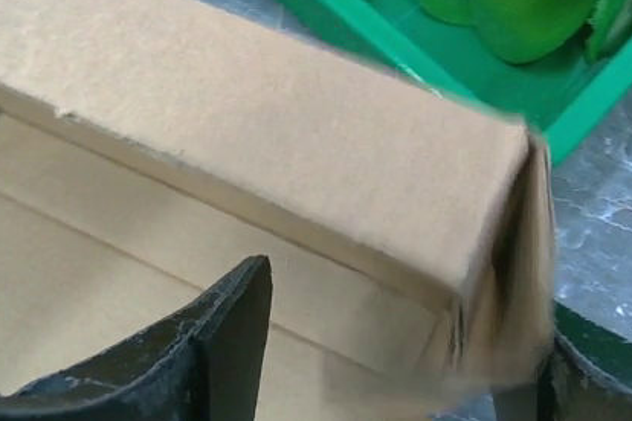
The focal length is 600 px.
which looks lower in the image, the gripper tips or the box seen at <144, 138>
The gripper tips are lower in the image.
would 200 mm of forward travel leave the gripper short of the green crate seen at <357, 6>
No
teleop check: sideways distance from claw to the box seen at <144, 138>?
Probably 46 mm left.
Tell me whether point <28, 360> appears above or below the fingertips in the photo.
In the photo, point <28, 360> is below the fingertips.
